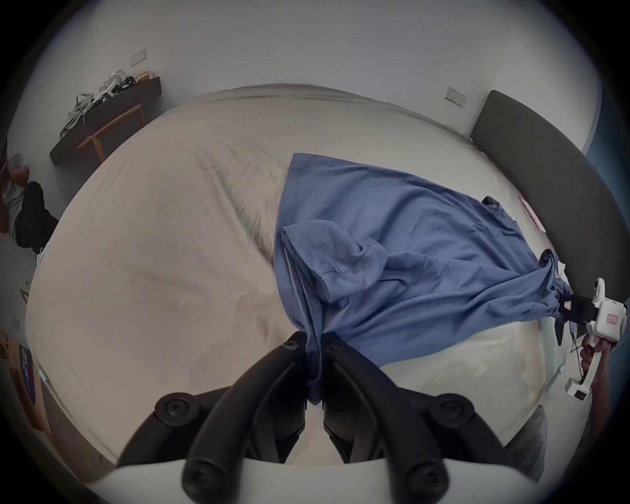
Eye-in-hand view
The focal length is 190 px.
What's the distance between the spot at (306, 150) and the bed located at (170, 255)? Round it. about 12 inches
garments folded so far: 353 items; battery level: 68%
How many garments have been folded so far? 353 items
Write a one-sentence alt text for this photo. A black gripper holds the edge of a blue garment lying on a bed with a pale sheet.
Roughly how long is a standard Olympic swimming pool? About 50 metres
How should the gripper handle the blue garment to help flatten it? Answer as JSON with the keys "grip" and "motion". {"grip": "pinch the edge of the fabric gently but firmly", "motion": "pull slowly outward to smooth the folds, without yanking"}
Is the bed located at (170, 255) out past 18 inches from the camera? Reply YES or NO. NO
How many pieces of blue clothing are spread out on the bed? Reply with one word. One
